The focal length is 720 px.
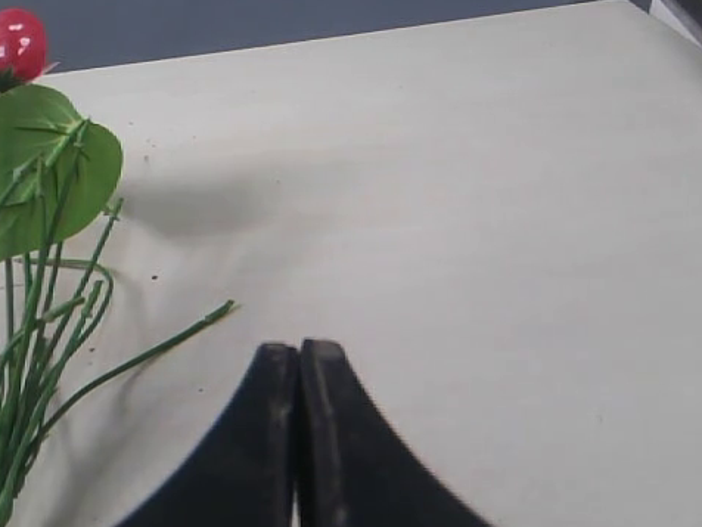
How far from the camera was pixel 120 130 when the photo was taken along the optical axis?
1.790 feet

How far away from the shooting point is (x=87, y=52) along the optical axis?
0.902 m

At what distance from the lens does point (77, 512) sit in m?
0.300

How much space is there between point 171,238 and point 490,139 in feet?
0.730

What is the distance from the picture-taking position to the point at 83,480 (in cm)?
31.1

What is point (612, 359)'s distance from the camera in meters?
0.344

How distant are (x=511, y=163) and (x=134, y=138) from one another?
275 millimetres

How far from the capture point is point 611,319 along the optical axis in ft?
1.191

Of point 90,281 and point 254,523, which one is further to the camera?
point 90,281

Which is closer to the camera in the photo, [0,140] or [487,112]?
[0,140]

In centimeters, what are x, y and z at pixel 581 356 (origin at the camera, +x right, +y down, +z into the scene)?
(10.5, 4.2, 34.6)

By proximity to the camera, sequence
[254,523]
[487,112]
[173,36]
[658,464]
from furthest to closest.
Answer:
[173,36]
[487,112]
[658,464]
[254,523]

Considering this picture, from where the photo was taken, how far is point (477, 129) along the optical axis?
19.94 inches

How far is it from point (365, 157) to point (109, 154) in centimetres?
18.4

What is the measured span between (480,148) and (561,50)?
159mm

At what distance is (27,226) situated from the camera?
13.64 inches

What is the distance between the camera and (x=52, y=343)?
0.360 meters

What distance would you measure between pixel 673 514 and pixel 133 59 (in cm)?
82.9

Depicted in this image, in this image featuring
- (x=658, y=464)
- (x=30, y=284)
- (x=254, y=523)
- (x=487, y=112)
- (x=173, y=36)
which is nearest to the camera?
(x=254, y=523)

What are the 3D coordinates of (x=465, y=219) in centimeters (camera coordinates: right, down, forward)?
(6.7, -2.6, 42.9)

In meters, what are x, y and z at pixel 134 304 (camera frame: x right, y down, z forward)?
(-0.118, 0.023, 0.395)

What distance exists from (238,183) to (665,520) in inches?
12.09
